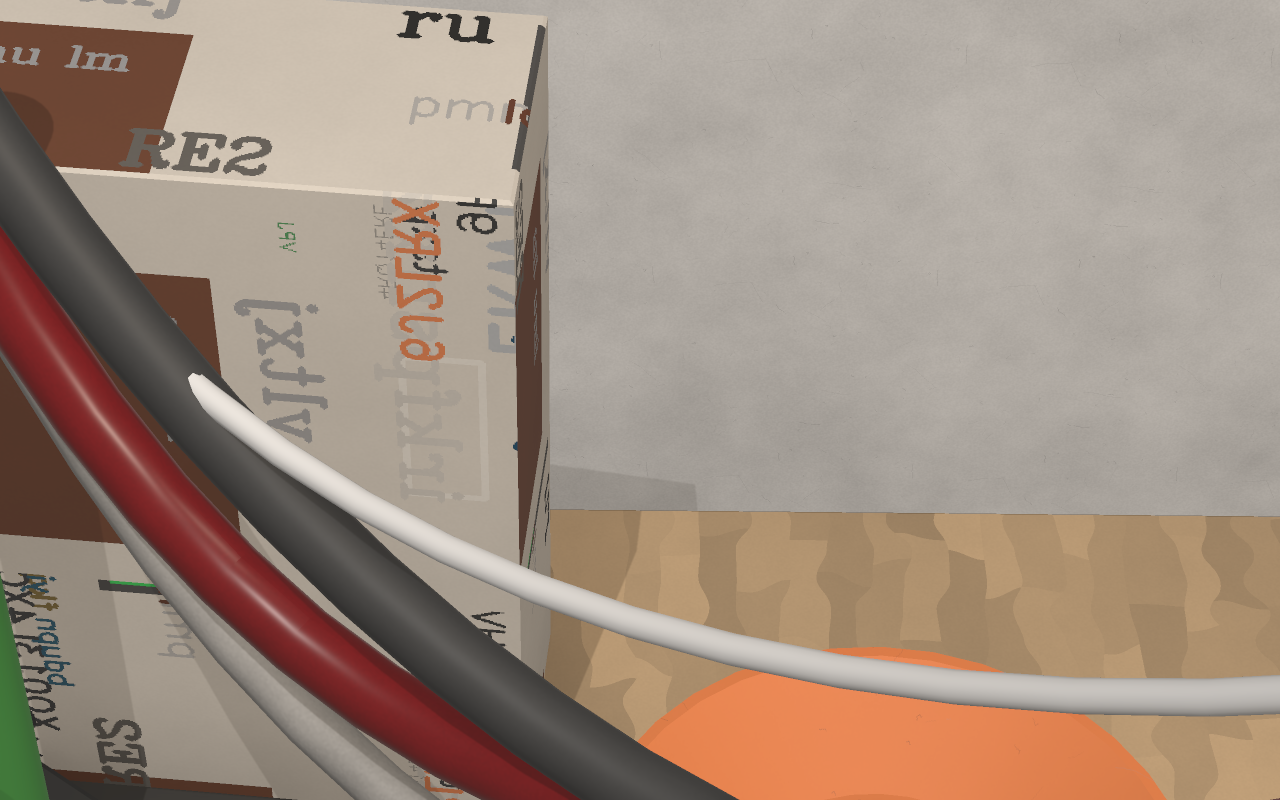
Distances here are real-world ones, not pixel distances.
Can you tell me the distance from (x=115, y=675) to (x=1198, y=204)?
0.371 meters

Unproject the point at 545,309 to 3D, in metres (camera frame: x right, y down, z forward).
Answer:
(-0.023, -0.022, 0.677)

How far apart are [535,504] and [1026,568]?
17.2cm

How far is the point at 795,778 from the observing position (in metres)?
0.735

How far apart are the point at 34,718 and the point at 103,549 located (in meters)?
0.073

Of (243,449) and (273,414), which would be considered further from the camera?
(273,414)

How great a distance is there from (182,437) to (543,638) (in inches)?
11.20

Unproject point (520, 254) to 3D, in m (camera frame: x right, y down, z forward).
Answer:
(-0.025, -0.031, 0.603)

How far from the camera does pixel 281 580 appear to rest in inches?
19.97

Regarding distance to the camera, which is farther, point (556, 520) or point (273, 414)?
point (556, 520)

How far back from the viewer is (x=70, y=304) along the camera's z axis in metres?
0.474

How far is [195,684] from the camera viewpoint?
2.309ft

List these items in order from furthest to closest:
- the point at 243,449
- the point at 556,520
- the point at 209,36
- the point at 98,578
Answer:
the point at 556,520 > the point at 98,578 > the point at 209,36 > the point at 243,449

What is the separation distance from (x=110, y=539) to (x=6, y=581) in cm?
3.3

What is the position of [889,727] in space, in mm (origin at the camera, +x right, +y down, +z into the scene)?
(65, 86, 741)

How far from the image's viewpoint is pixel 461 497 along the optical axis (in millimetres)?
645

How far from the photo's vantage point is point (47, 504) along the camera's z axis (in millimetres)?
660

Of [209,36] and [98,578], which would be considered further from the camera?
[98,578]

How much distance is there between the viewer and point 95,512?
0.661 meters

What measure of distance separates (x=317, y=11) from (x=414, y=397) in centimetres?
8.8

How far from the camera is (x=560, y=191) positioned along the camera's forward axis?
0.870 m

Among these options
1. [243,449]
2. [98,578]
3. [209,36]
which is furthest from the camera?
[98,578]

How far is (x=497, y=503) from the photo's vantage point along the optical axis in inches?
25.42
